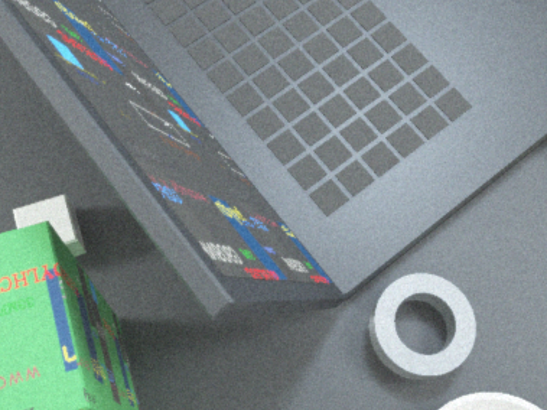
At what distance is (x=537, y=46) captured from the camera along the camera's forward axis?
1.549 feet

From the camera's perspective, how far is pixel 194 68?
0.457 m

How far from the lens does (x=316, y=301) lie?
33.6cm

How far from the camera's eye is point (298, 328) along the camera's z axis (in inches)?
16.62

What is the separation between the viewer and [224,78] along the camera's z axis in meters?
0.455

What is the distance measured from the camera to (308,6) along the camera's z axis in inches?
18.65

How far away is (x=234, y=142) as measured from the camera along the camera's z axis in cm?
44.3

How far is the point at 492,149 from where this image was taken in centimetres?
44.8
